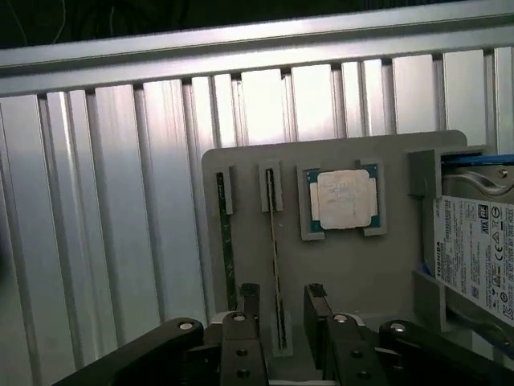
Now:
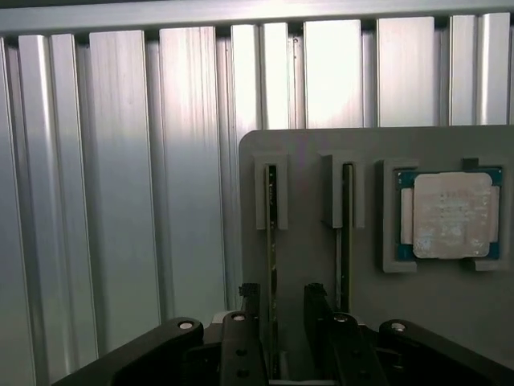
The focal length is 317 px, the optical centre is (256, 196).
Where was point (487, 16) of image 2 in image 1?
[365, 62]
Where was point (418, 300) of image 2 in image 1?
[331, 259]
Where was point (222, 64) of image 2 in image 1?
[188, 104]
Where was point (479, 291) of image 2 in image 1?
[373, 251]
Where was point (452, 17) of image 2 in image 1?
[342, 64]
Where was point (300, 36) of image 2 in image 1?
[241, 81]
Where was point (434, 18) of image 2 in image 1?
[330, 65]
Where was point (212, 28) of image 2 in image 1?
[179, 80]
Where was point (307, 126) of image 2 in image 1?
[248, 143]
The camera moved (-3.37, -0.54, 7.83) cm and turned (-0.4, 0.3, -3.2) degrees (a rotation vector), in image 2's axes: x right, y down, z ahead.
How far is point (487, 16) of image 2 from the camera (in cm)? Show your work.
Same point in image 1: (365, 62)
Lens distortion: small
With the camera's turn undone = (365, 62) rotated by (0.4, -0.3, 3.2) degrees = (371, 66)
Shift in x = 371 − 487 = -116 px
Pixels from centre = 371 − 256 = 115 px
Depth = (focal length × move right − pixels from centre × move ahead) / shift = (317 × (-3.37) − 115 × 7.83) / (-116) = (-1068.29 − 900.45) / (-116) = -1968.74 / (-116) = 17.0 cm
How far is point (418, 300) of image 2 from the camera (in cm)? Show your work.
Same point in image 1: (331, 259)
Lens distortion: small
With the camera's turn undone = (331, 259) rotated by (0.4, -0.3, 3.2) degrees = (326, 261)
Shift in x = 326 − 418 = -92 px
Pixels from centre = 326 − 256 = 70 px
Depth = (focal length × move right − pixels from centre × move ahead) / shift = (317 × (-3.37) − 70 × 7.83) / (-92) = (-1068.29 − 548.1) / (-92) = -1616.39 / (-92) = 17.6 cm
